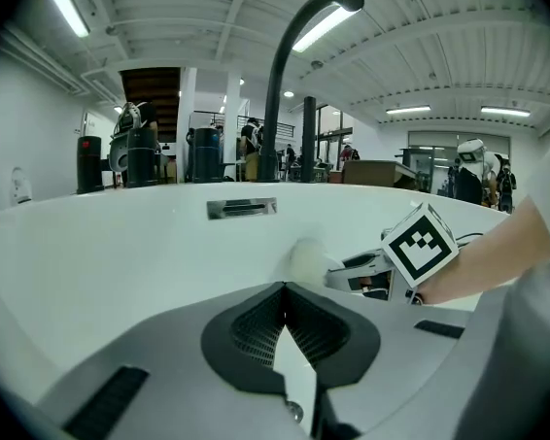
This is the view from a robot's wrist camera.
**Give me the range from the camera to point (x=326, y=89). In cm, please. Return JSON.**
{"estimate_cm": 269.0}

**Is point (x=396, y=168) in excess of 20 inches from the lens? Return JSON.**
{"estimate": true}

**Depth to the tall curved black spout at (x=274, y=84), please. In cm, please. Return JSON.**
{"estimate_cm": 19.9}

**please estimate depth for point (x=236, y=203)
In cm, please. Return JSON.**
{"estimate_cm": 21.2}

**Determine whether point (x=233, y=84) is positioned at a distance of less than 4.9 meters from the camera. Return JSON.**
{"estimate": true}

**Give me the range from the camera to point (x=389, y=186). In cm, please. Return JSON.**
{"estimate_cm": 88.0}

